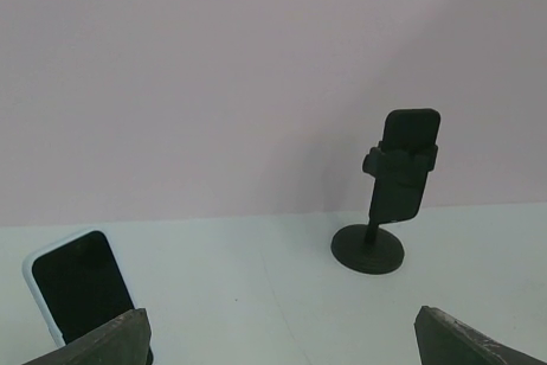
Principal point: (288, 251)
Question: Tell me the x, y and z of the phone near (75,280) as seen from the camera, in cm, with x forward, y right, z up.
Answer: 37.8, -17.5, -2.4

